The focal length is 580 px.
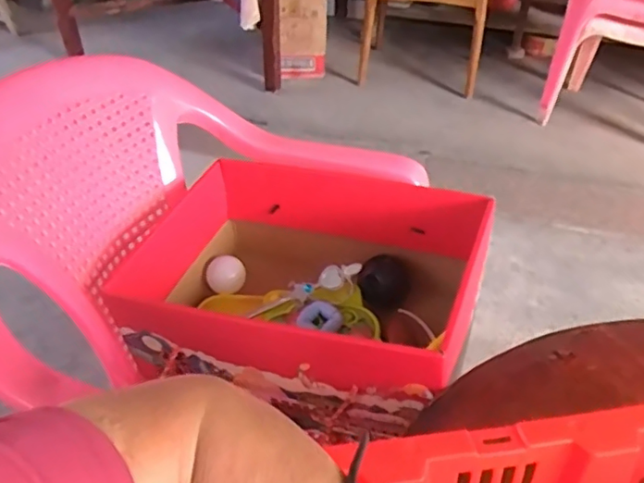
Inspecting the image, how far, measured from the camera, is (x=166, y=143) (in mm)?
788

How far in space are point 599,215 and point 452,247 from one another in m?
1.031

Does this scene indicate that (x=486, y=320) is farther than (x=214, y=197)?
Yes

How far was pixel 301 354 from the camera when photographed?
593mm

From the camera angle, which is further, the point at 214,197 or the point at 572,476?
the point at 214,197

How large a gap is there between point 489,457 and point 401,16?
213.1 cm

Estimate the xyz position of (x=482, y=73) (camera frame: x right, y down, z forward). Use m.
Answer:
(0.594, -0.621, 2.146)

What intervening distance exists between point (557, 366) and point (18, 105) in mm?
623

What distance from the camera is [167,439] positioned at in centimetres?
25.6

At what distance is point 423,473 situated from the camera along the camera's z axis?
0.328m

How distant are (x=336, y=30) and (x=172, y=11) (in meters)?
0.682

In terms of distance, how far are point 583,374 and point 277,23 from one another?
1.739 metres

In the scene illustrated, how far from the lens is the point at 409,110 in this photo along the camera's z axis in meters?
1.994

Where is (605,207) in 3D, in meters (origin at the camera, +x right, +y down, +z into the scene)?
(0.794, -0.095, 1.619)

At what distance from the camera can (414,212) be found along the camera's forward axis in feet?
2.528

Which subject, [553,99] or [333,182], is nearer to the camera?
[333,182]

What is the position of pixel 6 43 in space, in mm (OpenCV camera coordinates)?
(-1280, -807, 2384)

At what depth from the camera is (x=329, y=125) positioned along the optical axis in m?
1.979

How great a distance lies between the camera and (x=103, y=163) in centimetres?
72.3

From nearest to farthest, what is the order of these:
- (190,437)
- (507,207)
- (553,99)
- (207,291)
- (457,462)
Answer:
(190,437) → (457,462) → (207,291) → (507,207) → (553,99)

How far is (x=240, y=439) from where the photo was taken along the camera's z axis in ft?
0.861

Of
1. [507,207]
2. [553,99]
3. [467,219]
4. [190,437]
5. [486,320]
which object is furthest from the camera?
[553,99]

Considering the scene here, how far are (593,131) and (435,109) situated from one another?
20.61 inches
